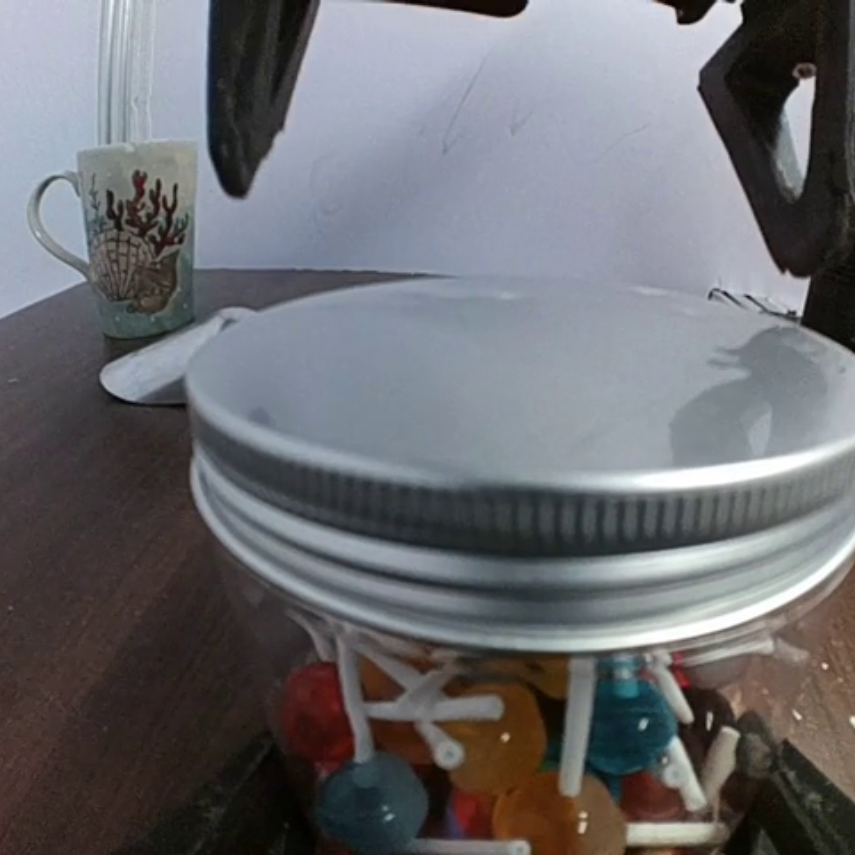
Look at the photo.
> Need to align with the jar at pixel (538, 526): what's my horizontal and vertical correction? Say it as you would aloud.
right by zero centimetres / up by six centimetres
